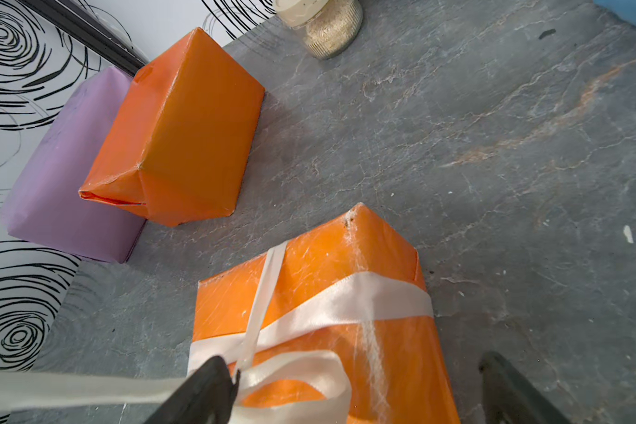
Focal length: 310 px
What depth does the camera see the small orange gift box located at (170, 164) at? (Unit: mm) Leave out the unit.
306
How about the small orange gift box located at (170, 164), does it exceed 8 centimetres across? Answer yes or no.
Yes.
